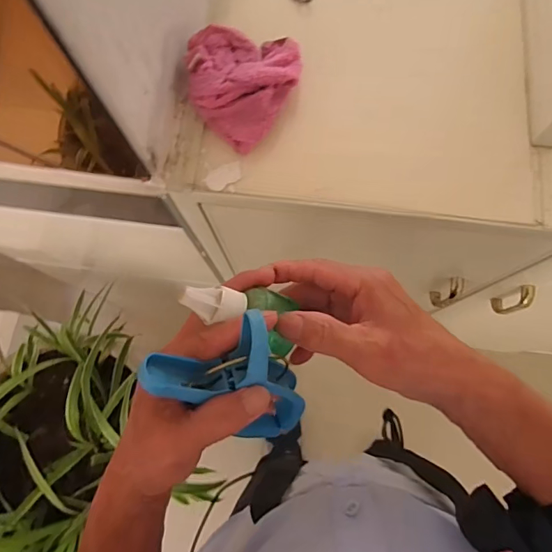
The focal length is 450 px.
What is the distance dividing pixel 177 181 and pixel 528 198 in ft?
1.02

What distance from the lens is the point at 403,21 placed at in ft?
1.51

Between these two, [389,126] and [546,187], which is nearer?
[546,187]

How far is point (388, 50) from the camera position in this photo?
0.47 m

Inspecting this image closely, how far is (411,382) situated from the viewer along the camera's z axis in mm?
282

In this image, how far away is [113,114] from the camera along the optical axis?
29.7 cm

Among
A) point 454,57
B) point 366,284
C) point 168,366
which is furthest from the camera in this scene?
point 454,57

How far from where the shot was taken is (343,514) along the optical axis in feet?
1.04

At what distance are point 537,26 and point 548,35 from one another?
0.02m

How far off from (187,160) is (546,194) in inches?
12.41

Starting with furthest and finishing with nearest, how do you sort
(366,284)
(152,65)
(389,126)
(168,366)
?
(389,126) → (152,65) → (366,284) → (168,366)

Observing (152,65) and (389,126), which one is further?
(389,126)

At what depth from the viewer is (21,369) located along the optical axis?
726 millimetres

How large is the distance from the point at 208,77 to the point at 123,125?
0.322 ft

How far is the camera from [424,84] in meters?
0.47

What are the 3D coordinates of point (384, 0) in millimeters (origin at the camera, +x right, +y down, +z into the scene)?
(118, -299, 464)

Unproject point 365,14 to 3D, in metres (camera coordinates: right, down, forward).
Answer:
(0.097, -0.282, 0.463)

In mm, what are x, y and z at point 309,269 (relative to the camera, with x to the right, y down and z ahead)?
(24, -5, 318)

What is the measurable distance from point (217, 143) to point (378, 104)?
20.4 centimetres

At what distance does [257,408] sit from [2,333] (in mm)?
1000

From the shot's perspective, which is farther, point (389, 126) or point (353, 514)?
point (389, 126)

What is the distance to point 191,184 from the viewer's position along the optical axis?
0.39m

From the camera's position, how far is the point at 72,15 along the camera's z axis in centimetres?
23.0
